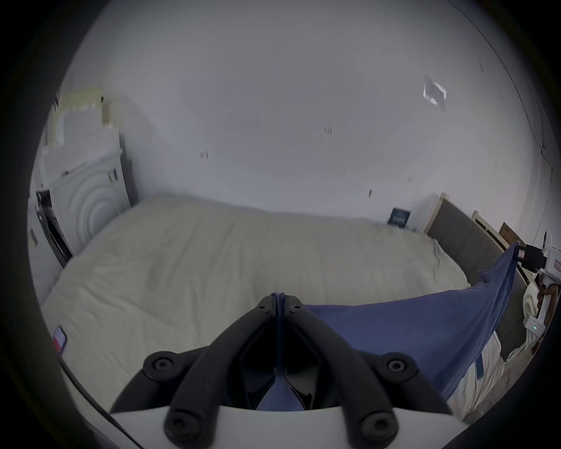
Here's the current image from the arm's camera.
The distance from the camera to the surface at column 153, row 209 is 74.1 centimetres.
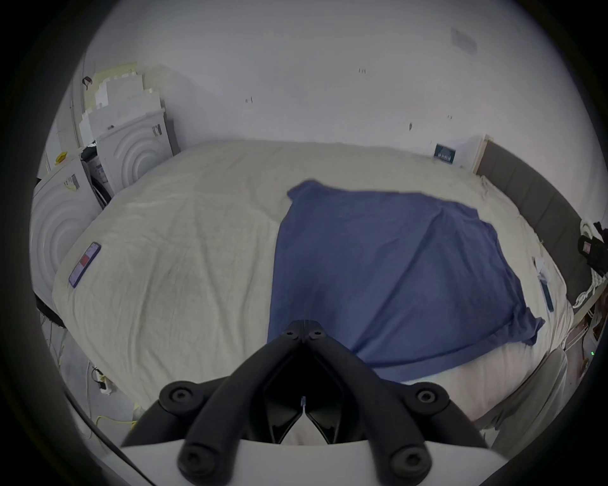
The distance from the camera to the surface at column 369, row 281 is 27.6 centimetres.
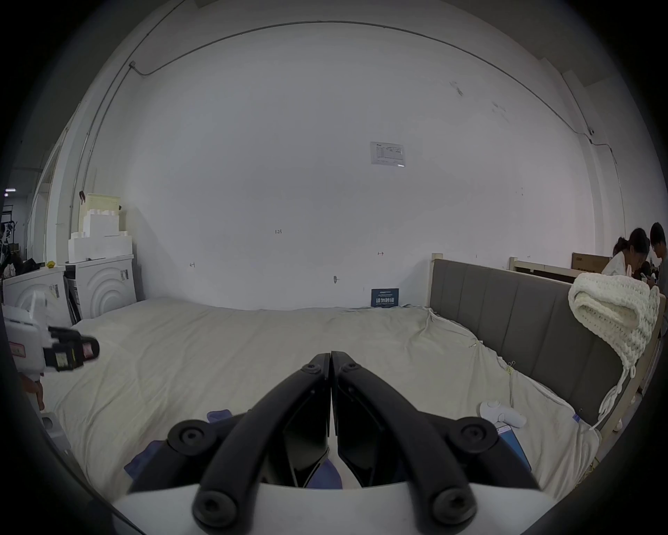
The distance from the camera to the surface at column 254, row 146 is 106.3 centimetres.
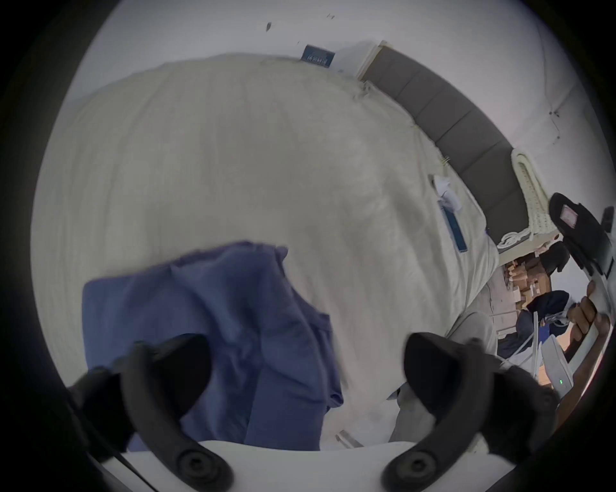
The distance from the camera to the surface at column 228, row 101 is 26.8 centimetres.
